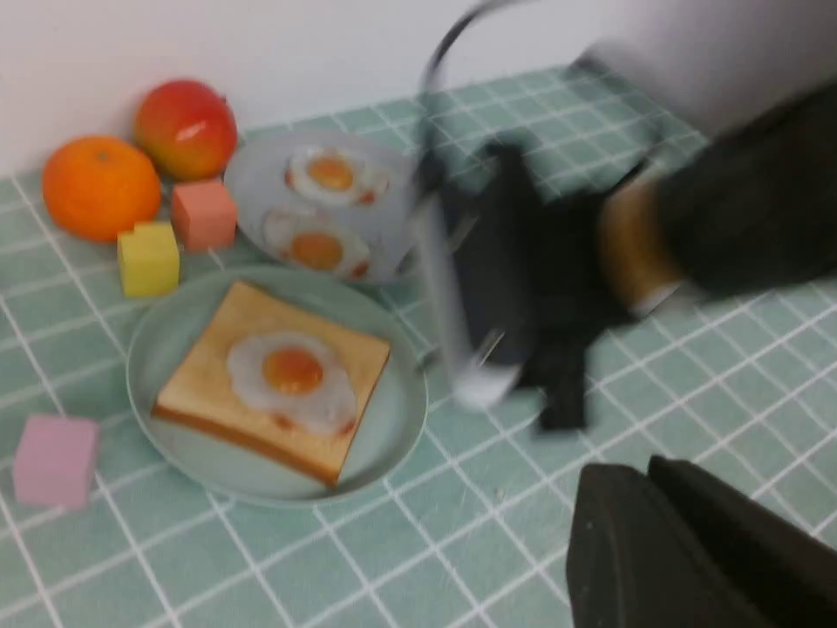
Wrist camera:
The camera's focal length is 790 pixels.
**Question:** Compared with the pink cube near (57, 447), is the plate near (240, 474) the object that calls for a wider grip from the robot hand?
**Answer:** Yes.

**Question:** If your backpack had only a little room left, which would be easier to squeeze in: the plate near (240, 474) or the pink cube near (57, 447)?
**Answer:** The pink cube.

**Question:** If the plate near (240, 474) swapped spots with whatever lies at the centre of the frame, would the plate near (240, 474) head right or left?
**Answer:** Right.

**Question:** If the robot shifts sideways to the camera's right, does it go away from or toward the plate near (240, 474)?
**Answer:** Away from.

